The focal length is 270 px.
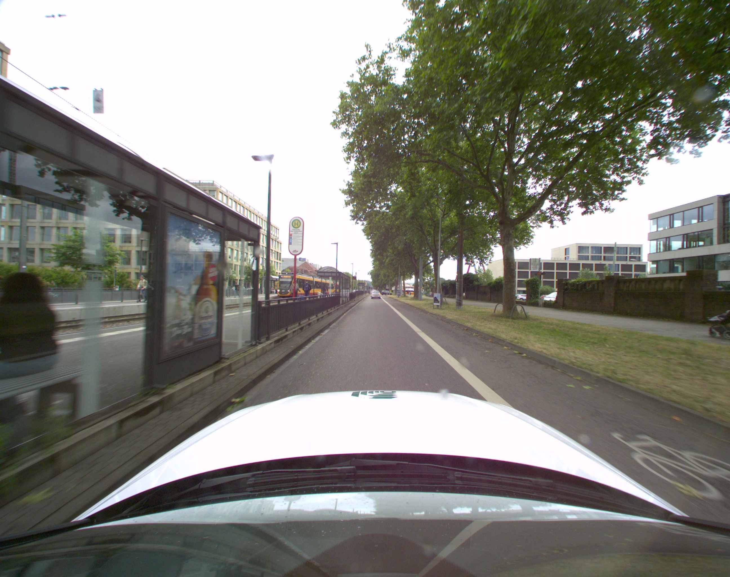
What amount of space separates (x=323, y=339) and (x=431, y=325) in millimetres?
5108

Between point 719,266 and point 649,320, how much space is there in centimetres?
4526

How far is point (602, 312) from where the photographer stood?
1861 cm

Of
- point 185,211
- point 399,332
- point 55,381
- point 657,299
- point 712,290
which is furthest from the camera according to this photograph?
point 712,290

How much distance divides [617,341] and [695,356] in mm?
1668

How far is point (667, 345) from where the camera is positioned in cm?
720

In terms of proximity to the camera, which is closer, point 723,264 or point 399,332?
point 399,332

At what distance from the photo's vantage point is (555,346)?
22.6 feet

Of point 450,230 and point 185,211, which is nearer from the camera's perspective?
point 185,211

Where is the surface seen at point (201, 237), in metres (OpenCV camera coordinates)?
(-2.47, -0.71, 3.98)

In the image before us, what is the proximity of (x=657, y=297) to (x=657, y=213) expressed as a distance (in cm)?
5002

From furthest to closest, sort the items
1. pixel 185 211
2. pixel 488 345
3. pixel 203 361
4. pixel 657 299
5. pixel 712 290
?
pixel 712 290 → pixel 657 299 → pixel 488 345 → pixel 203 361 → pixel 185 211

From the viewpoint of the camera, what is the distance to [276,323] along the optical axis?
7.13 meters

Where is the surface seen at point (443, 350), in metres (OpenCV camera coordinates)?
(1.87, 1.59, 6.89)

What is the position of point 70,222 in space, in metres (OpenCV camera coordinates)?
(-51.46, -10.90, 46.86)

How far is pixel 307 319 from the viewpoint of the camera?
10.5m

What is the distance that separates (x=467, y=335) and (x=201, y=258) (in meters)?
8.11

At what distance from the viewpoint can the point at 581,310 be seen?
67.2 feet

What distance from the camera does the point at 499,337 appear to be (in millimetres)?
8105

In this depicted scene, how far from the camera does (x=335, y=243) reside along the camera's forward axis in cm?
2011

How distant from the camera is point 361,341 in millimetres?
8320

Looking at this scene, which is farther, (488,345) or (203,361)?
(488,345)

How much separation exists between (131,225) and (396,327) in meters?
9.08
